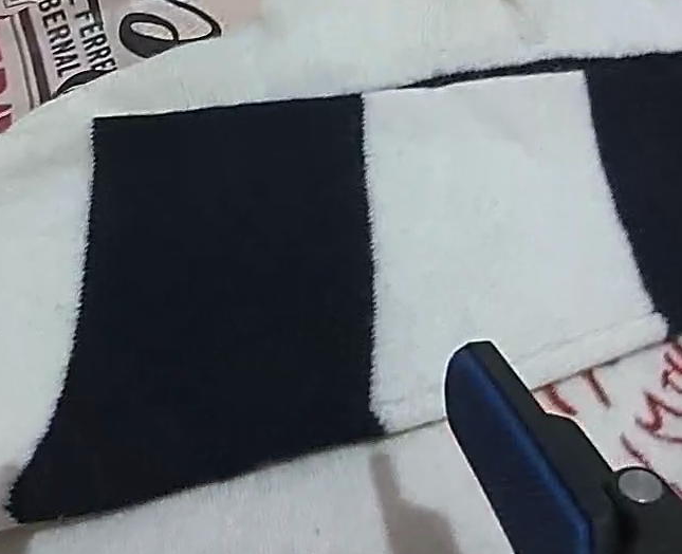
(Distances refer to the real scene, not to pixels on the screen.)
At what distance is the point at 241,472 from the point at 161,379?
0.038 meters

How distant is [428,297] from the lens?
20.5cm

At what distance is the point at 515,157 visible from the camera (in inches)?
9.36

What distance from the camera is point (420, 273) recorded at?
0.688ft

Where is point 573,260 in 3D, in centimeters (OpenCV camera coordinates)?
(8.1, -0.3, 21.5)

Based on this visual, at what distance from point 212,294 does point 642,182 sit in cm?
17.3

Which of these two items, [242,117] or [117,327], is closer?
[117,327]

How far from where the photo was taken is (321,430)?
0.581ft

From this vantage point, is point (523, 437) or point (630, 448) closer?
point (523, 437)

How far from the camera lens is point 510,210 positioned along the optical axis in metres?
0.225

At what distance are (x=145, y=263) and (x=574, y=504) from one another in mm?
168

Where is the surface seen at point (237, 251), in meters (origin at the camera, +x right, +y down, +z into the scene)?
(-0.035, -0.009, 0.216)

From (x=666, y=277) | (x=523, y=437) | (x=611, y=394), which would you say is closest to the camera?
(x=523, y=437)

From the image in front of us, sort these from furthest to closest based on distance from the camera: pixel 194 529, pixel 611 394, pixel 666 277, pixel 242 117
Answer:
pixel 242 117
pixel 666 277
pixel 611 394
pixel 194 529

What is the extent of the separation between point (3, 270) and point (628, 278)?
0.217 m

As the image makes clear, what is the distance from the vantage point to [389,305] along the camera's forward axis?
0.665 feet

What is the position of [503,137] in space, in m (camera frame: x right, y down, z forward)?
(0.064, -0.051, 0.242)

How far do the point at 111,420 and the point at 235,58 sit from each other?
15.9 centimetres

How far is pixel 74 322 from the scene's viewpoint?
19.7cm

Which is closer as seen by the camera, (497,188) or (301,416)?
(301,416)

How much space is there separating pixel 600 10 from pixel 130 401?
10.45 inches

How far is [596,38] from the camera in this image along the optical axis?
269 millimetres

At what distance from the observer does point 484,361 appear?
4.43 inches
